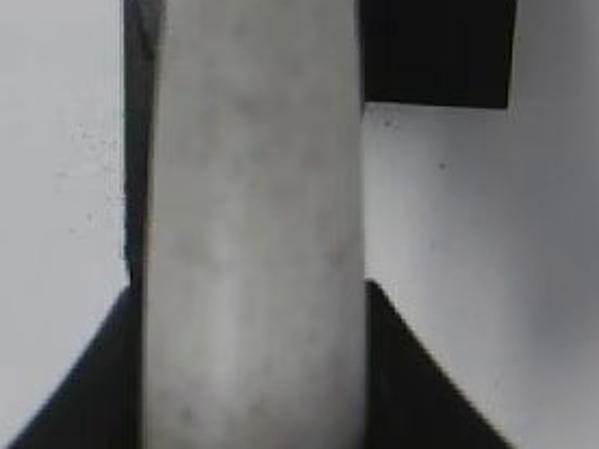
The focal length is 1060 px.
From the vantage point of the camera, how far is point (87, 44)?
232mm

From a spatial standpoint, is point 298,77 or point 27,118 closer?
point 298,77

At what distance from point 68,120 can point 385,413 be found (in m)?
0.165

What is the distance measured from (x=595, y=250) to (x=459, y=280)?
0.098 feet

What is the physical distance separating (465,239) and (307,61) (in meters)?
0.159

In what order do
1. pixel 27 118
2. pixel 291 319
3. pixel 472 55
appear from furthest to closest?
pixel 27 118 > pixel 472 55 > pixel 291 319

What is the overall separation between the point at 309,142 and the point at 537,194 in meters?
0.157

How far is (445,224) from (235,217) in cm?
15.9

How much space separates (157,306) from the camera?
0.086 m

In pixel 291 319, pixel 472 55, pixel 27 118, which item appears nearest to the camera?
pixel 291 319

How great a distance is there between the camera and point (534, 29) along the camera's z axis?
0.219 m

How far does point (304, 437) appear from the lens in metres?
0.083

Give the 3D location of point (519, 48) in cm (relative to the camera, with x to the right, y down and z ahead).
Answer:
(4.6, -3.7, 22.1)

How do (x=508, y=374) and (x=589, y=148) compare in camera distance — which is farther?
(x=508, y=374)

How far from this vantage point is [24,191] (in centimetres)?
24.7

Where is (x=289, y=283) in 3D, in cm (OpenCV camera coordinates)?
(-0.1, 0.4, 8.2)

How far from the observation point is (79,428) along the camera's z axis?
0.290 ft

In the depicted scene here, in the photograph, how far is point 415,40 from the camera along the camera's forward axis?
0.219m

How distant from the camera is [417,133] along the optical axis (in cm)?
23.0

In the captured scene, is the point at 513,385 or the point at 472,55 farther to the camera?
the point at 513,385

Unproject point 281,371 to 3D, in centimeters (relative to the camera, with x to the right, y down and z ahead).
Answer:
(-0.1, 1.1, 8.3)

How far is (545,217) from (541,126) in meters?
0.021

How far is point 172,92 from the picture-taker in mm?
84
